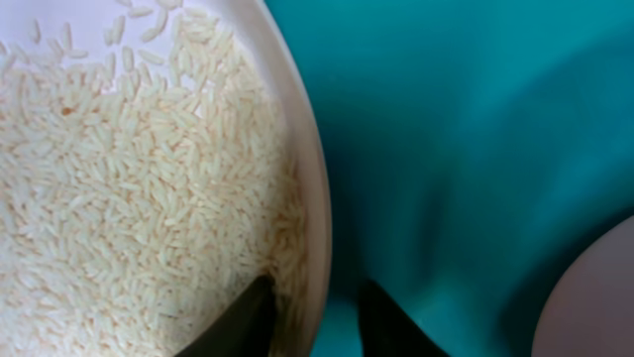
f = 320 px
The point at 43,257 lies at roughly 3.5 inches from the camera.
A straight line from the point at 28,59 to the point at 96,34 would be 0.8 inches long.
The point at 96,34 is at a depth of 3.2 inches.
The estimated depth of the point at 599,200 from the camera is 3.4 inches.
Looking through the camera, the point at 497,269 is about 3.7 inches away.
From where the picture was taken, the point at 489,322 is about 3.8 inches away.
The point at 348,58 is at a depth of 3.4 inches.
